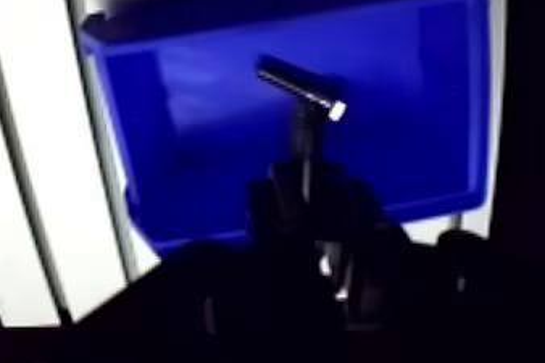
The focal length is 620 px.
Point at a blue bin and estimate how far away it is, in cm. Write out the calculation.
Pixel: (382, 50)
Opposite edges: (114, 131), (490, 80)
Span in the image = √((490 − 114)² + (131 − 80)²) = 379 px
Physical span ≈ 17.1 cm
Distance = focal length × physical span ÷ span in the image = 620 × 17.1 ÷ 379 = 28.0 cm
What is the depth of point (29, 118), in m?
0.324
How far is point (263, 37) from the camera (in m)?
0.304
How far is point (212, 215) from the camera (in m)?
0.286
